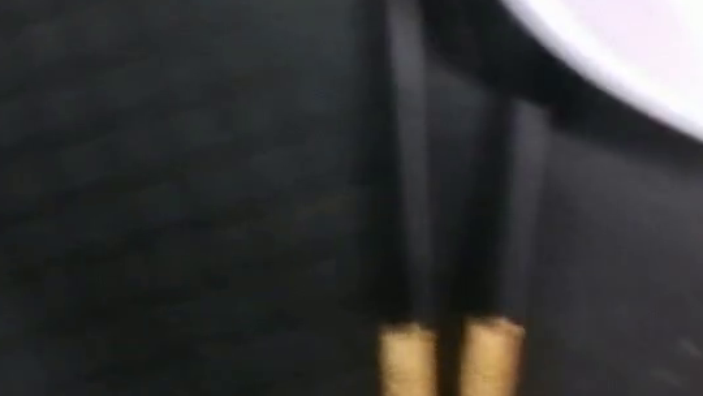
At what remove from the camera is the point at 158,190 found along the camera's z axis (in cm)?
20.4

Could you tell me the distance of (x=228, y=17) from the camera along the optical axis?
0.199 m

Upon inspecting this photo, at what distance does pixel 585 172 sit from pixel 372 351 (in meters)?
0.048

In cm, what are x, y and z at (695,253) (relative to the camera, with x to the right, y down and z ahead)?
(6.0, 1.0, 21.1)

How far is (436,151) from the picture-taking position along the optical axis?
20.5cm

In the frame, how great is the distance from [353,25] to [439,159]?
0.028m

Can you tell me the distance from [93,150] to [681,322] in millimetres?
108

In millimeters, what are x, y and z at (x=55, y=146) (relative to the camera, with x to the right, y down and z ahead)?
(-51, -9, 202)

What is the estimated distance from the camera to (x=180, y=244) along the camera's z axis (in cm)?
20.6

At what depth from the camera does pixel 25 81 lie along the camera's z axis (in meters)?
0.199

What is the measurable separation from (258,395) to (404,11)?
2.86 inches

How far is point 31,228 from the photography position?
0.670ft

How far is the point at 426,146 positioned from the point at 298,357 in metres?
0.044

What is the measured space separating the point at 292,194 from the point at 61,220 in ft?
0.133

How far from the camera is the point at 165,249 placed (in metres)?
0.206

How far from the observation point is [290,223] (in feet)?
0.677

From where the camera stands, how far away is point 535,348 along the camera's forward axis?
21.3 centimetres

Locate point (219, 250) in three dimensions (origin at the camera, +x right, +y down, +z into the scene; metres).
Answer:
(-0.023, 0.009, 0.206)
